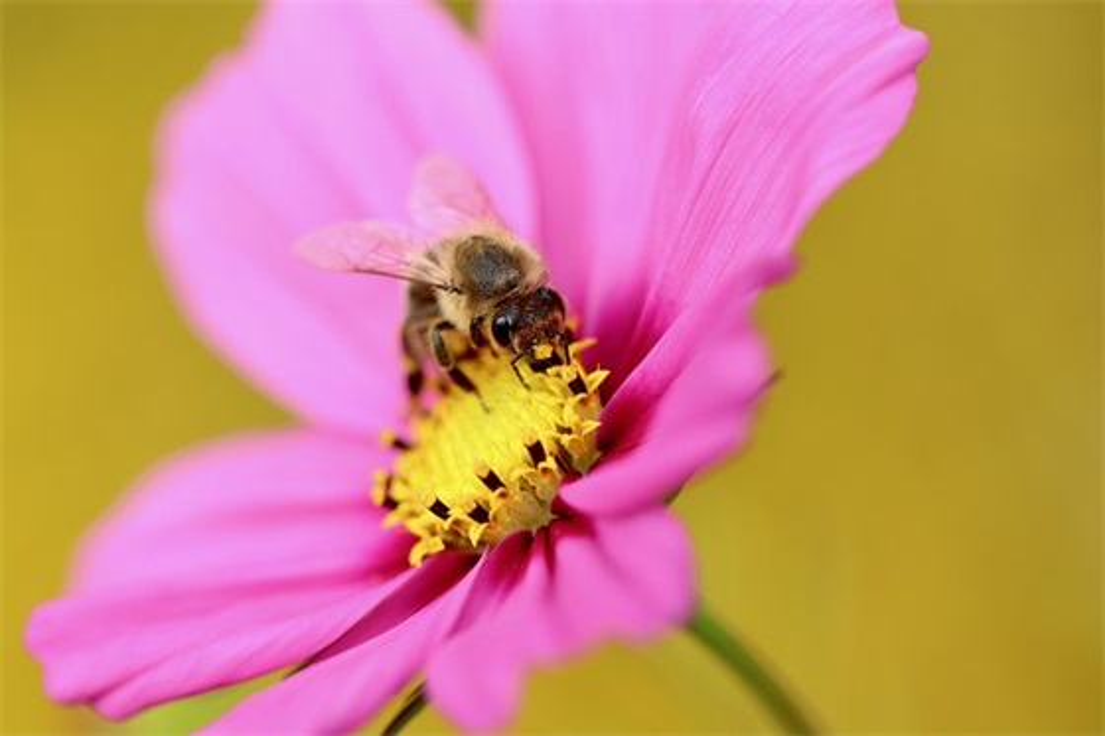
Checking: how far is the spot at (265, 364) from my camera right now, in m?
It's about 0.124 m away.

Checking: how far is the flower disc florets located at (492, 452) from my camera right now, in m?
It's about 0.105 m away.

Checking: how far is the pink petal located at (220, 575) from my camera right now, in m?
It's about 0.109 m away.

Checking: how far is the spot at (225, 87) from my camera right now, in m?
It's about 0.123 m away.

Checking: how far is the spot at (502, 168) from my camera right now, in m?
It's about 0.114 m away.

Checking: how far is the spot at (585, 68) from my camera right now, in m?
It's about 0.111 m away.

